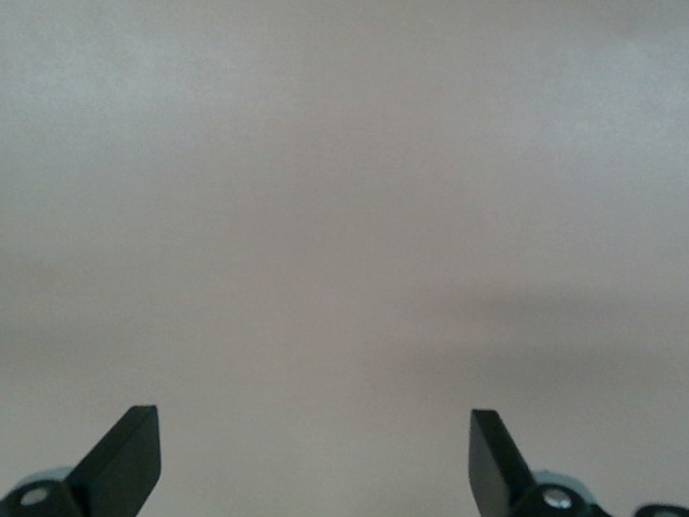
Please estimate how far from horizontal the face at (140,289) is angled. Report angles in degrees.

0°

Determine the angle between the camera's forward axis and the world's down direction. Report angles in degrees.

11°

